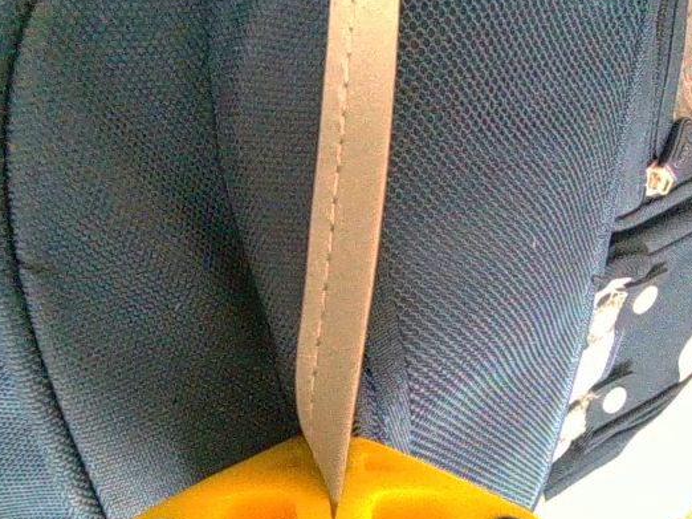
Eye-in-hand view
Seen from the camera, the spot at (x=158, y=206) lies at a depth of 8.0 centimetres.
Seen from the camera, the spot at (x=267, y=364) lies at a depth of 9.4 centimetres.
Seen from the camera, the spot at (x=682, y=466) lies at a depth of 58.4 centimetres.
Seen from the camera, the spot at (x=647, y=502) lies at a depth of 58.3 centimetres.
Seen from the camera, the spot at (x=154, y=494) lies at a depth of 9.3 centimetres.
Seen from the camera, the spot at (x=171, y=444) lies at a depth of 9.0 centimetres.
